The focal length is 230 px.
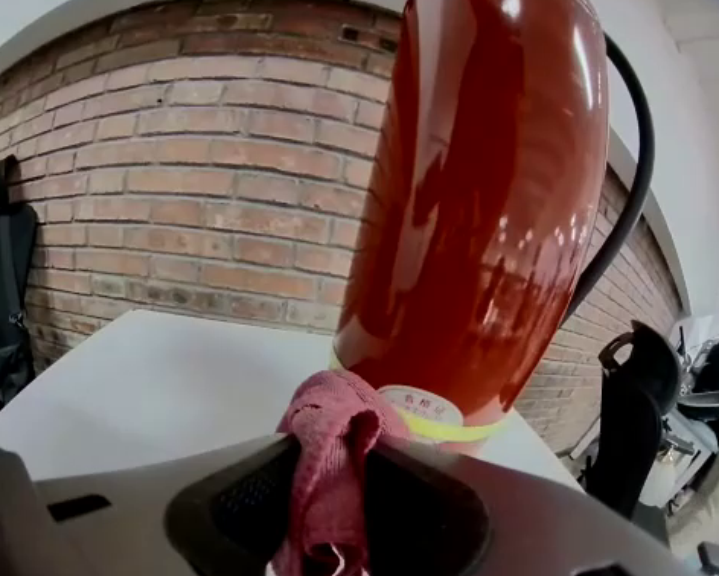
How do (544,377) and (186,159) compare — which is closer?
(186,159)

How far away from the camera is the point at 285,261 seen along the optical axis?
0.44m

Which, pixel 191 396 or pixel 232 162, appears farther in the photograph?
pixel 232 162

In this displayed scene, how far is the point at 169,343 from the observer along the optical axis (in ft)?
1.04

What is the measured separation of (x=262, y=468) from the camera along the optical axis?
58 mm

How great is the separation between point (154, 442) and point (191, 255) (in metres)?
0.35

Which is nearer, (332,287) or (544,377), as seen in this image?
(332,287)

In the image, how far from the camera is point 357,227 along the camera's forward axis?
45.2 cm

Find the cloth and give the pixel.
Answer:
(332, 430)

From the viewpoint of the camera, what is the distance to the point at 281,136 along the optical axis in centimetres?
37.8

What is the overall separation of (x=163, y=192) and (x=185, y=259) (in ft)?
0.47

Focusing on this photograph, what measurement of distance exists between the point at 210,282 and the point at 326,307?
246 millimetres

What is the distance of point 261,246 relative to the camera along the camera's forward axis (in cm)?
42.0

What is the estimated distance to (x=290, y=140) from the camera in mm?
384

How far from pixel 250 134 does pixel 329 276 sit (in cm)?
31.2

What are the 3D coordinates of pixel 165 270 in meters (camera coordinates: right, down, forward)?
(-0.397, -0.048, 0.385)

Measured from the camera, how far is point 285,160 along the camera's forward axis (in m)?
0.39

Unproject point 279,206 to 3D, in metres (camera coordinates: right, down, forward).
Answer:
(-0.146, -0.156, 0.411)
